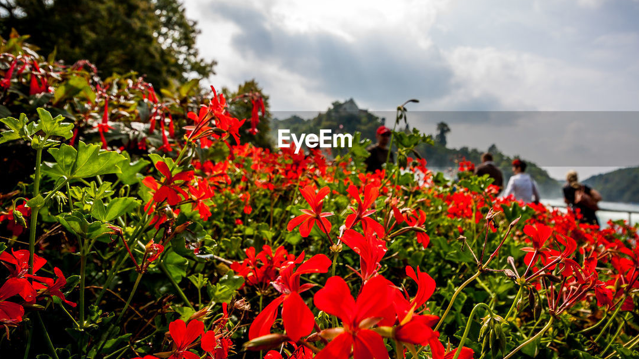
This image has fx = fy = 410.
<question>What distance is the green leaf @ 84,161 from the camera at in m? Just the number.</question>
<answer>0.376</answer>
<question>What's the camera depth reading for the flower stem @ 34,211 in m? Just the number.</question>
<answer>0.337</answer>
